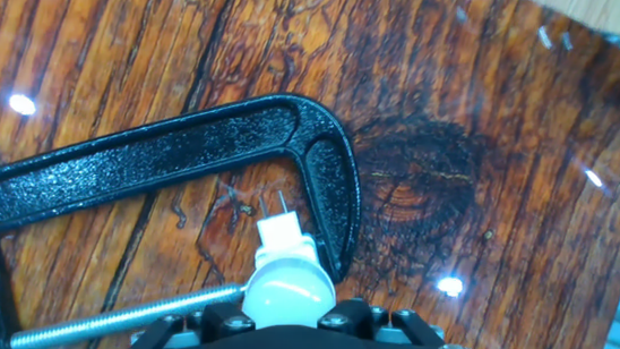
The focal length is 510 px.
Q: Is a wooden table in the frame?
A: yep
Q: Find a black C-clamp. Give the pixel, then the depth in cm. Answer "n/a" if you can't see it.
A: 157,147, 35 cm
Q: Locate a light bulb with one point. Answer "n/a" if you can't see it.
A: 290,287
